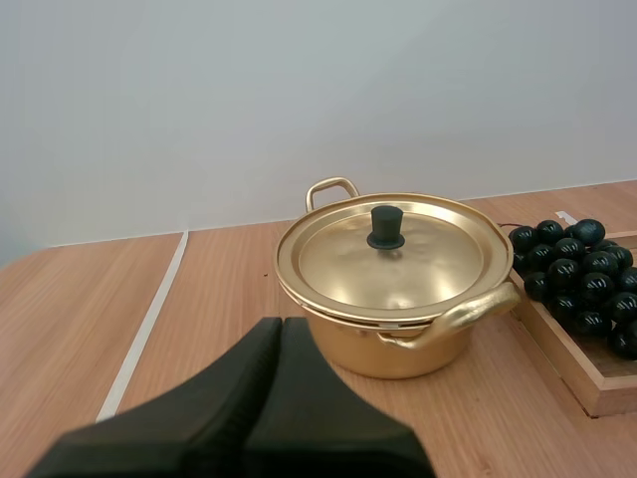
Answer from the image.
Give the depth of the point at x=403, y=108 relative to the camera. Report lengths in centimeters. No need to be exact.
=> 44 cm.
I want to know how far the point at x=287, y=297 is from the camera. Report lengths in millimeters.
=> 366 mm.
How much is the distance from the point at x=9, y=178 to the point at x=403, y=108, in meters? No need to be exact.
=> 0.46 m.
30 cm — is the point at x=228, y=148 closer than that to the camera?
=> Nope.
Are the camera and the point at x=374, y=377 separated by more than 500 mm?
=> Nope.
